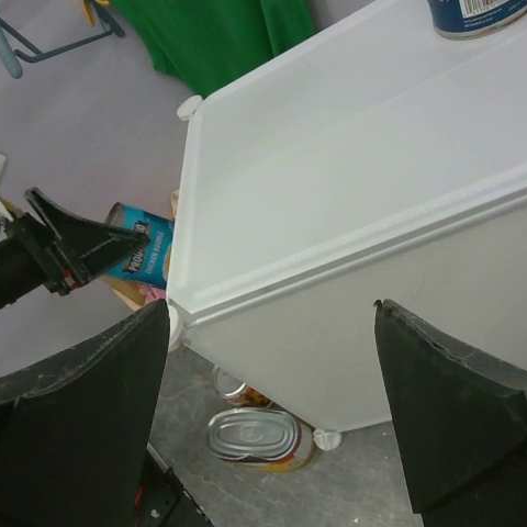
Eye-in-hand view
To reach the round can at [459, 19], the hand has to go right.
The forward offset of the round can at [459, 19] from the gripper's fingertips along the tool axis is 27 cm.
